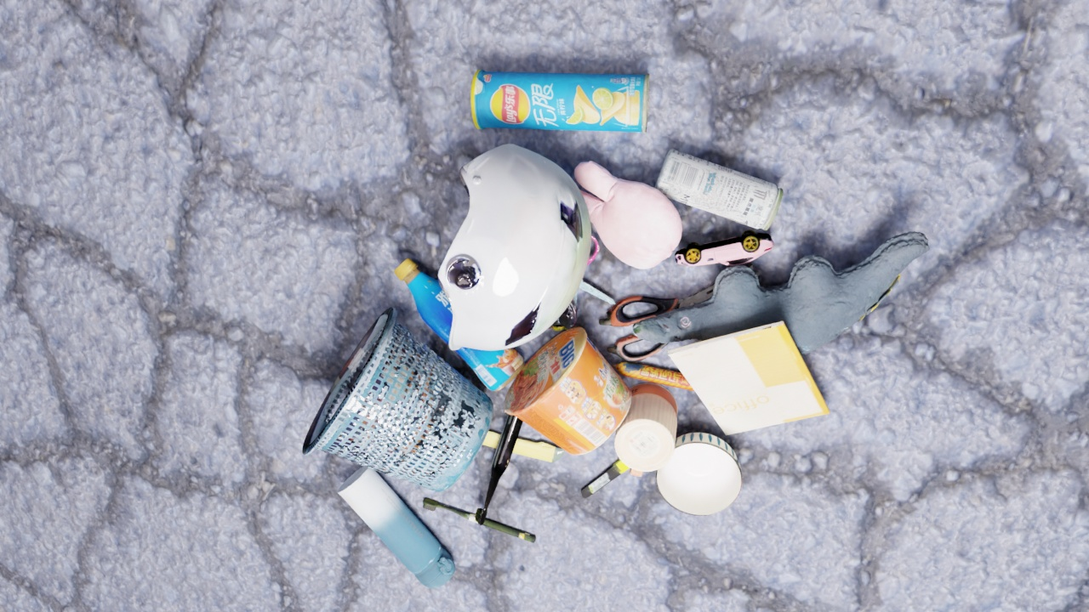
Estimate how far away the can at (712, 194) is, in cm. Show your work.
Edges: (661, 169), (777, 210)
Actual size across the line of sight: about 15.1 cm
Size in the image = sqrt((777 - 661)^2 + (210 - 169)^2) = 123 px
Focal length: about 780 px
Depth = focal length * actual size / size in the image = 780 * 15.1 / 123 = 95.8 cm
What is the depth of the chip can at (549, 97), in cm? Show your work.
Edges: (470, 99), (646, 103)
Actual size across the line of sight: about 21.4 cm
Size in the image = sqrt((646 - 470)^2 + (103 - 99)^2) = 176 px
Depth = focal length * actual size / size in the image = 780 * 21.4 / 176 = 94.8 cm
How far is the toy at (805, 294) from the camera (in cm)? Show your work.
Edges: (633, 326), (900, 274)
Actual size across the line of sight: about 33.8 cm
Size in the image = sqrt((900 - 633)^2 + (326 - 274)^2) = 272 px
Depth = focal length * actual size / size in the image = 780 * 33.8 / 272 = 96.9 cm
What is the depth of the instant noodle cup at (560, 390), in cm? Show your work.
Edges: (584, 329), (522, 422)
Actual size across the line of sight: about 14.9 cm
Size in the image = sqrt((584 - 522)^2 + (422 - 329)^2) = 112 px
Depth = focal length * actual size / size in the image = 780 * 14.9 / 112 = 103.8 cm
